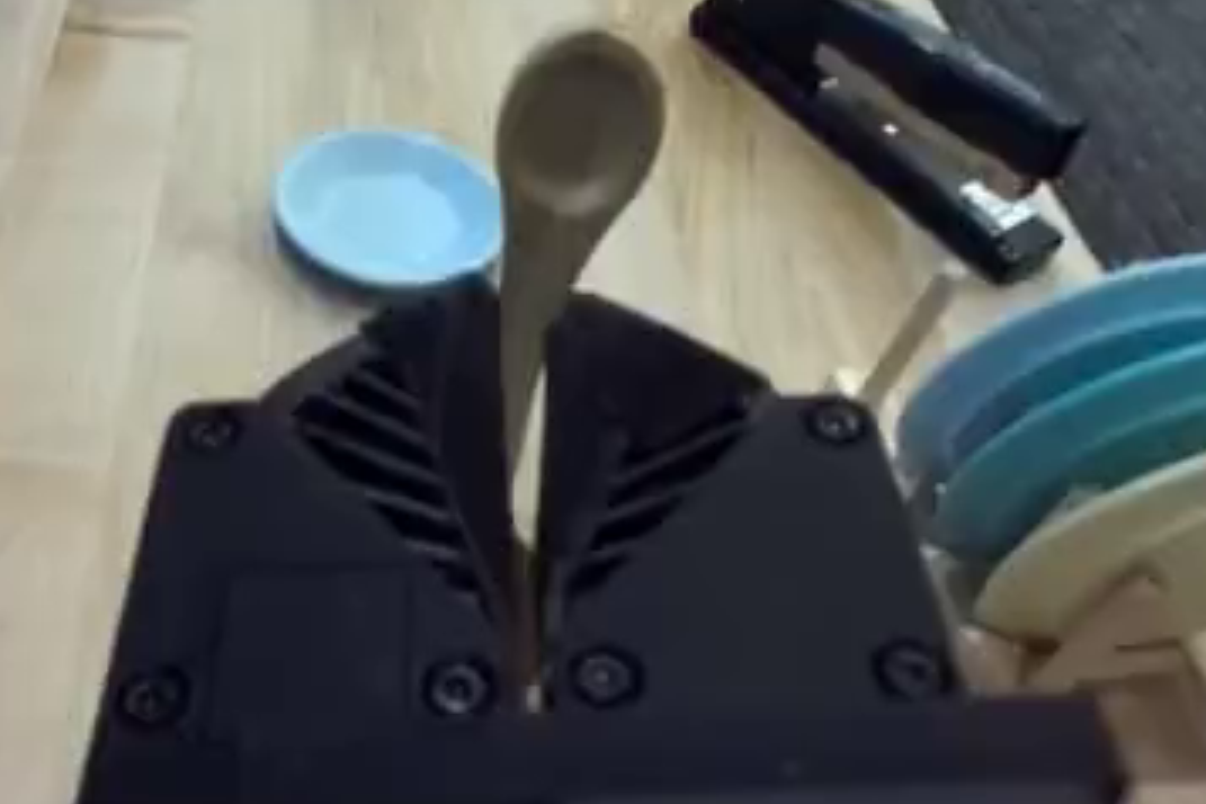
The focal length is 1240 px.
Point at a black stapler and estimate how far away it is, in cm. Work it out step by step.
Location: (947, 130)
Opposite edges: (849, 161), (953, 37)
Size in pixels = √((953 - 849)² + (161 - 37)²) = 162 px
Real size ≈ 6.3 cm
Depth = focal length × real size / size in pixels = 1240 × 6.3 / 162 = 48.2 cm
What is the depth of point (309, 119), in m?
0.452
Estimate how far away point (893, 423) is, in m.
0.379
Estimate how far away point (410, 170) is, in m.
0.433
